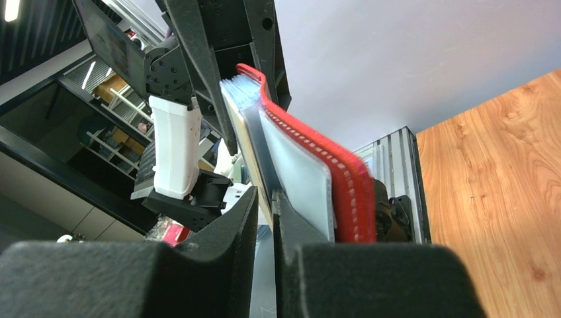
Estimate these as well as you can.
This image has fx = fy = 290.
In this image, the depth of point (384, 161) is roughly 65.5 cm.
Along the camera's viewing axis, point (201, 216) is 44.5 cm out.
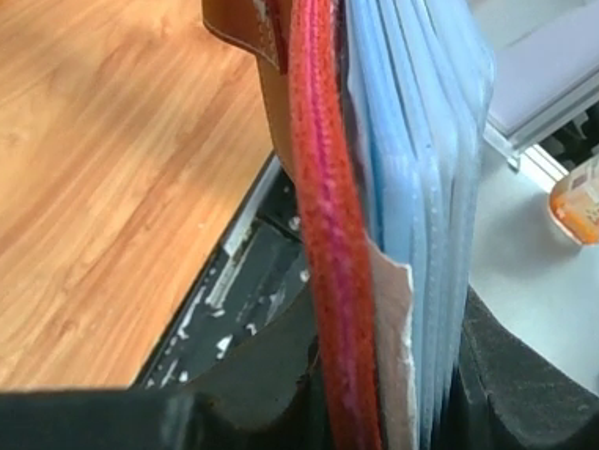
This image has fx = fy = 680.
In this image, the depth of point (348, 2) is roughly 7.7 cm.
Along the camera's viewing axis, point (576, 3) is 47.0 cm out.
